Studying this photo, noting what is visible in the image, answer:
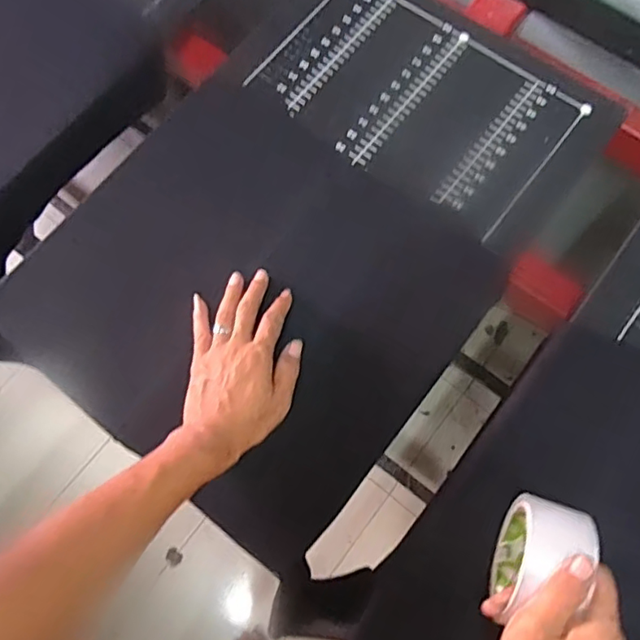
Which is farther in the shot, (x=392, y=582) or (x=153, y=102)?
(x=153, y=102)

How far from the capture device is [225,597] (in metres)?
1.217

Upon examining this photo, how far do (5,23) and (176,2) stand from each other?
338mm

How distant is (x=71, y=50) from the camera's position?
877 mm

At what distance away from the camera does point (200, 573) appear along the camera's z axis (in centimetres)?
121.9

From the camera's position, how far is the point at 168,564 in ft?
3.944

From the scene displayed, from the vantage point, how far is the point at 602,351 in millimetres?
527

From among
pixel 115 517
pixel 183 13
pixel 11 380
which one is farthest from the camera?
pixel 11 380

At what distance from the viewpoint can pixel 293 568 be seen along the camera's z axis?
0.504 metres

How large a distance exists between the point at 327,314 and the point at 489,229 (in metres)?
0.187

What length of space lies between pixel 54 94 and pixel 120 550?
820 mm

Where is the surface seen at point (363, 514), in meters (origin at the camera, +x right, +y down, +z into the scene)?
(0.097, 0.430, 1.223)

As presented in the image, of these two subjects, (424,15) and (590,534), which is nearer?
(590,534)

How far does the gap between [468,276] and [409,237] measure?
0.071 m

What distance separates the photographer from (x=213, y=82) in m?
0.602

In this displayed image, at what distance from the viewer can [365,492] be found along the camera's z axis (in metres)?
1.227

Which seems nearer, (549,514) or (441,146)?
(549,514)

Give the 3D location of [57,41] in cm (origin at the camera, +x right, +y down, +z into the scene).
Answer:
(-41.1, -43.7, 85.7)

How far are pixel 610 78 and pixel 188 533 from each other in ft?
3.762

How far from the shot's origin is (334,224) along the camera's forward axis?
0.569 m

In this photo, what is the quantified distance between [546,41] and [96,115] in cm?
56.1

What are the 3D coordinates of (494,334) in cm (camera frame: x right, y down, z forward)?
(42.0, 3.5, 134.1)

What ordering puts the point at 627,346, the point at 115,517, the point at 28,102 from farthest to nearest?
the point at 28,102 > the point at 627,346 > the point at 115,517
